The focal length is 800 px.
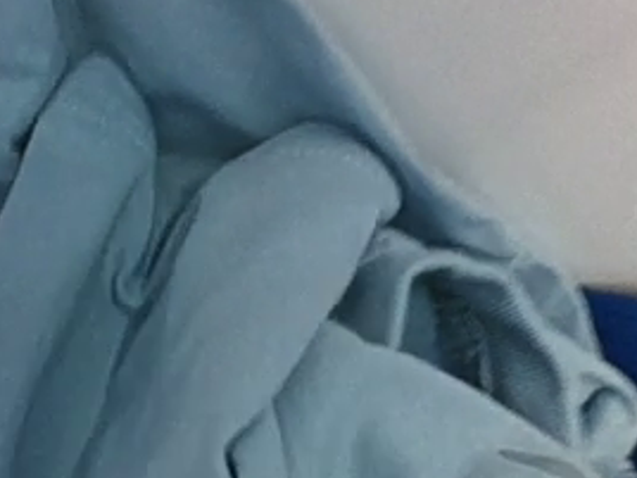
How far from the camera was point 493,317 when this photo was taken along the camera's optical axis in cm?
17.2

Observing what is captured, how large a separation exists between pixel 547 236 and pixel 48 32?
11.8 cm

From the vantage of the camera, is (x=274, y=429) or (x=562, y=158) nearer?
(x=274, y=429)

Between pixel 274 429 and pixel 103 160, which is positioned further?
pixel 103 160

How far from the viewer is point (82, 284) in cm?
14.1

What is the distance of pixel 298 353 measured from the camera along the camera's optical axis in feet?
0.418

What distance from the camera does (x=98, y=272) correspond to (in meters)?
0.145

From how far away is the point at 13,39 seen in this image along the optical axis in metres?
0.146

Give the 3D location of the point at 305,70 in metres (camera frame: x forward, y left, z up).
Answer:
(0.161, 0.002, 0.034)

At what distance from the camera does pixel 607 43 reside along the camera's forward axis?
0.453 feet

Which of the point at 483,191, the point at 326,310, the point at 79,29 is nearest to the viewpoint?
the point at 326,310

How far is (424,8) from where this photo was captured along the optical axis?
0.481 feet

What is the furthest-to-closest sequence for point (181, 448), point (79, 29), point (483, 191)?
point (483, 191) → point (79, 29) → point (181, 448)

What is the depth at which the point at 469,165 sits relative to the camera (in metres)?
0.173

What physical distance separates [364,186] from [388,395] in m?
0.045

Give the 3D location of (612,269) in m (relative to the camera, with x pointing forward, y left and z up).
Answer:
(0.183, -0.070, -0.006)

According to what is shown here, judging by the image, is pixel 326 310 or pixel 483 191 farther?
pixel 483 191

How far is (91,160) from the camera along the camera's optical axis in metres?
0.149

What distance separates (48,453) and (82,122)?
0.209ft

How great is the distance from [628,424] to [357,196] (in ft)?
0.267

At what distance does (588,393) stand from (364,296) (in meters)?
0.059

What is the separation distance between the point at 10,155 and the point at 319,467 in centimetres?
8.4

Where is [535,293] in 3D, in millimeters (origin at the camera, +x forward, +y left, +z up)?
(178, -50, -12)
